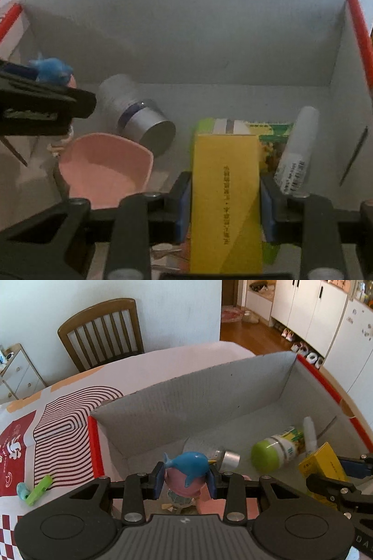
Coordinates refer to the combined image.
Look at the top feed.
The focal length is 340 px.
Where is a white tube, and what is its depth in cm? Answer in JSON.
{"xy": [300, 145], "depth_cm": 20.5}
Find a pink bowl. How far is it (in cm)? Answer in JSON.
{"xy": [105, 168], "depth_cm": 23.7}
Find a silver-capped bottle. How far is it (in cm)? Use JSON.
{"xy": [138, 113], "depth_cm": 25.1}
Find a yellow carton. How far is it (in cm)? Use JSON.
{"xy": [226, 200], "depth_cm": 12.6}
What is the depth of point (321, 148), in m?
0.267
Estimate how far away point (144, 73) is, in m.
0.311
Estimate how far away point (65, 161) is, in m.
0.227
